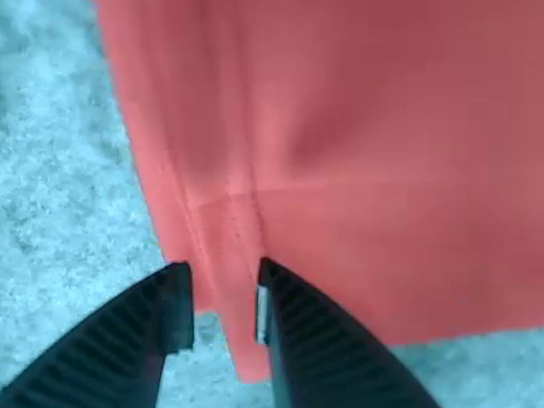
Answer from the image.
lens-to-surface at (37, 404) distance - 0.085 metres
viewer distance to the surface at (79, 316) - 0.171 metres
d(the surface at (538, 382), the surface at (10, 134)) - 0.195 metres
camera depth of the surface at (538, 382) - 0.215 metres
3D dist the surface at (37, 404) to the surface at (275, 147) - 0.081 metres
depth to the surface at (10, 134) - 0.135 metres
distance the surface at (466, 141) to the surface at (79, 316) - 0.122 metres
